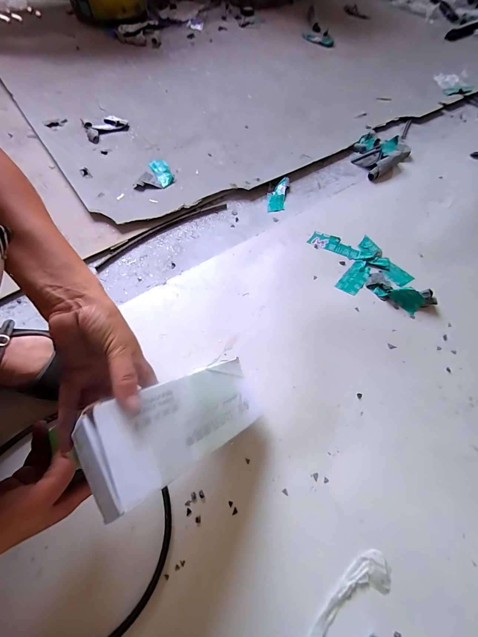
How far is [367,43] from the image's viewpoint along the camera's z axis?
120.8cm

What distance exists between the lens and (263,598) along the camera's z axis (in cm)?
33.3

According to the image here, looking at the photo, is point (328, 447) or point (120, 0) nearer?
point (328, 447)

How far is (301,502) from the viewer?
38.2 centimetres

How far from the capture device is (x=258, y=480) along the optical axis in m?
0.391

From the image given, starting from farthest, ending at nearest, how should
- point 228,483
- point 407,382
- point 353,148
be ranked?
1. point 353,148
2. point 407,382
3. point 228,483

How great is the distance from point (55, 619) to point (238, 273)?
52.8 cm

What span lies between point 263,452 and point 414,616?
0.805 ft

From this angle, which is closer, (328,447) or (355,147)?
(328,447)

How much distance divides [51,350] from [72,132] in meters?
0.639

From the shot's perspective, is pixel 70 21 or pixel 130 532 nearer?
pixel 130 532

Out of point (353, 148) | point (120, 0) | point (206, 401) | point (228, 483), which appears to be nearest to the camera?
point (206, 401)

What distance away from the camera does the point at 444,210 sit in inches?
26.32

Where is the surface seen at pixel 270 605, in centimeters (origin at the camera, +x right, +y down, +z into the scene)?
(3.7, 33.7, 33.0)

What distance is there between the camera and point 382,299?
543 mm

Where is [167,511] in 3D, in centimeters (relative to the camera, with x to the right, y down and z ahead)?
(-9.2, 24.9, 36.4)

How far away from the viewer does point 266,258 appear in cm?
57.2

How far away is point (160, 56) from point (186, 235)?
33.35 inches

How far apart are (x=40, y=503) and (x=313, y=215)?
660 millimetres

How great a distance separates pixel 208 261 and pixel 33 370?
1.106 ft

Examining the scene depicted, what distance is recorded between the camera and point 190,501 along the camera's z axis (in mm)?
373

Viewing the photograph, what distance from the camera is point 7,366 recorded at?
384 mm

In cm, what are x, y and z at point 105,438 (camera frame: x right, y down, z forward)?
(-11.2, 10.1, 23.7)
